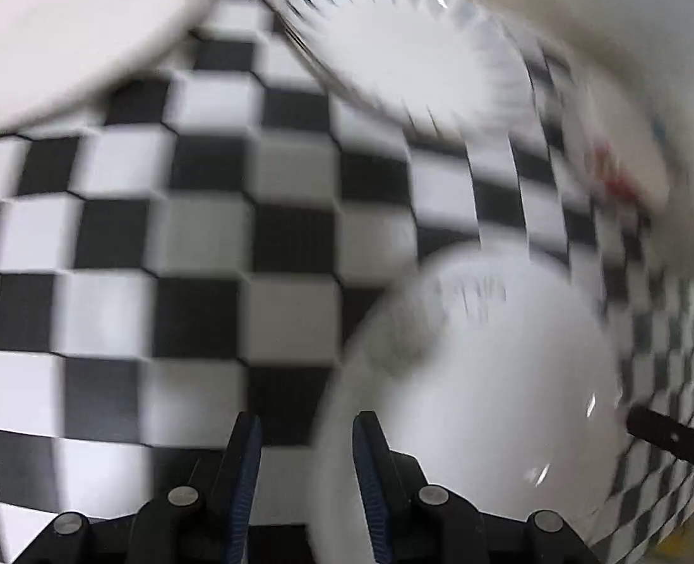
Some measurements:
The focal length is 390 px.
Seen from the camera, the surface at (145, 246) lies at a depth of 15.5 centimetres.
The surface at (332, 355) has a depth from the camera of 17.4 centimetres.
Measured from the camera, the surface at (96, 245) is 14.8 centimetres away.
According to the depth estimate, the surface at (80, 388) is 13.3 centimetres from the camera.
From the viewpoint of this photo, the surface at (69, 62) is 15.6 centimetres away.
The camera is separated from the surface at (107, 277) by 14.7 centimetres.
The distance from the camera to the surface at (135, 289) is 15.0 centimetres.
